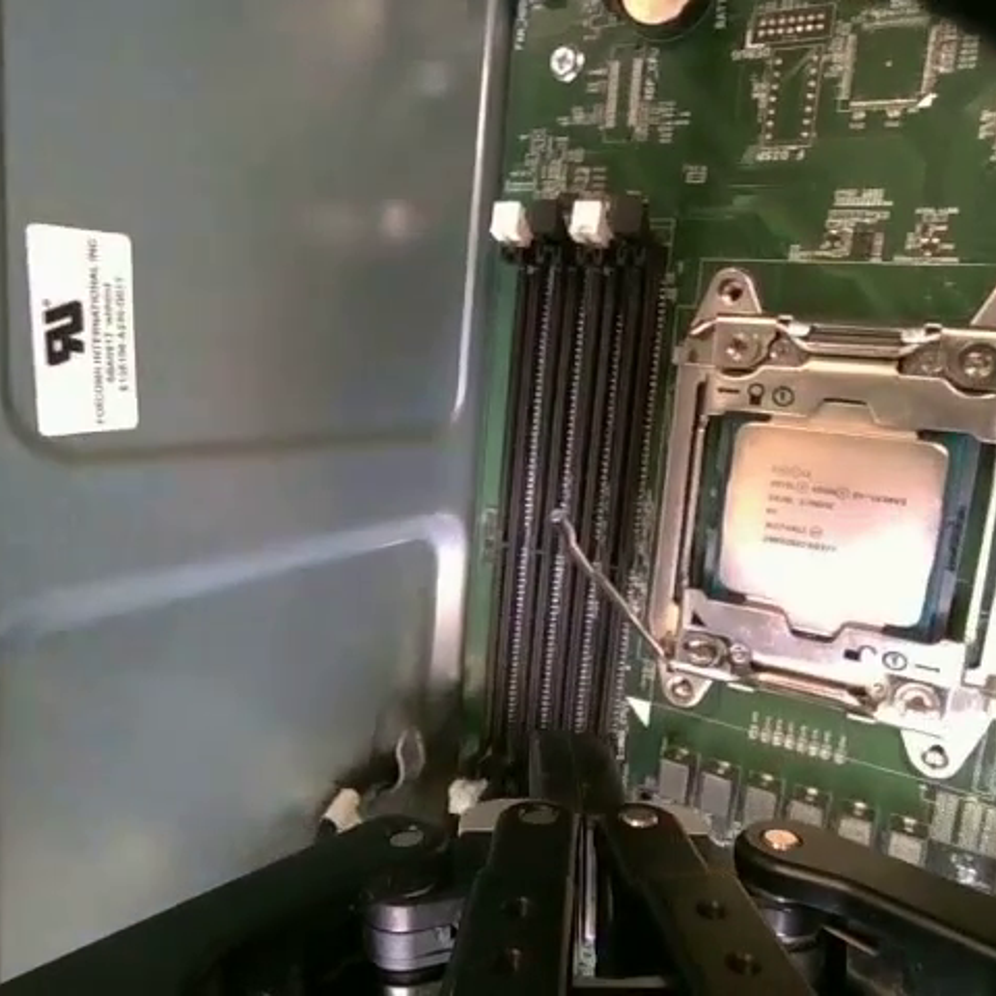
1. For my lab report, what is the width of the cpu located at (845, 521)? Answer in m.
0.043
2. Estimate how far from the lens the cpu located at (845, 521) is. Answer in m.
0.169
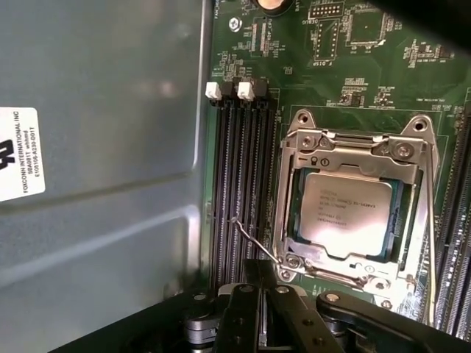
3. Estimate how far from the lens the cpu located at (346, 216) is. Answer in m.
0.149
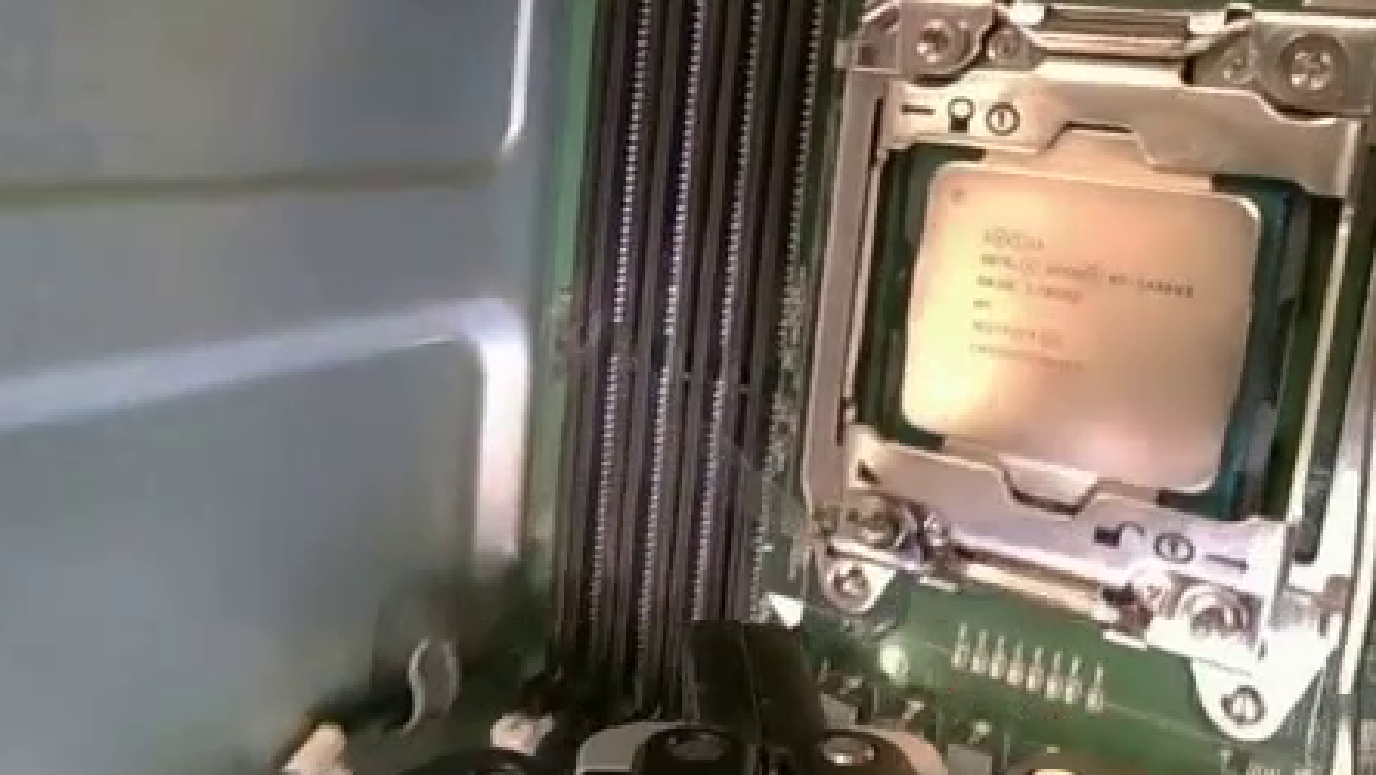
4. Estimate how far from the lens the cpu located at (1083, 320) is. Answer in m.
0.158
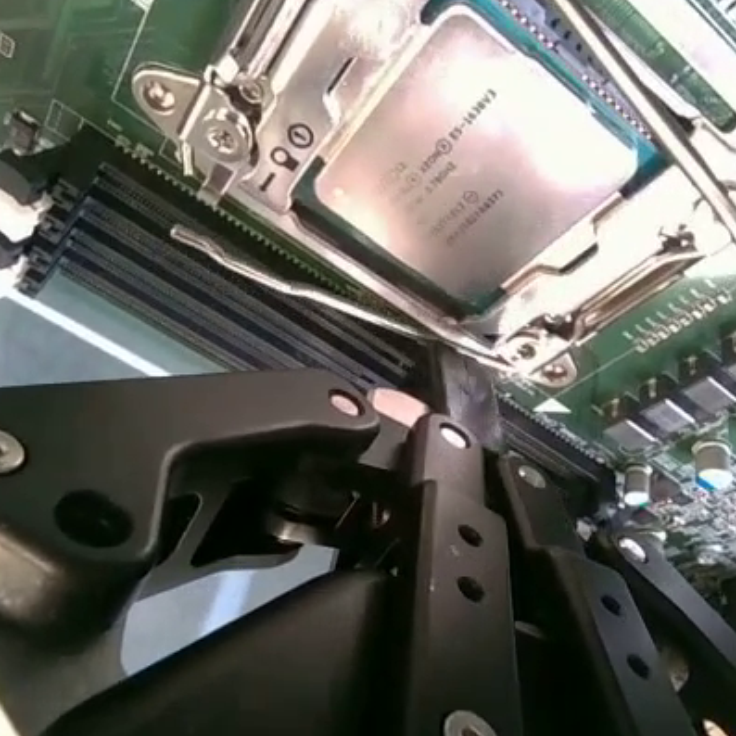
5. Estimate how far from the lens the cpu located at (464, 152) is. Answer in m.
0.114
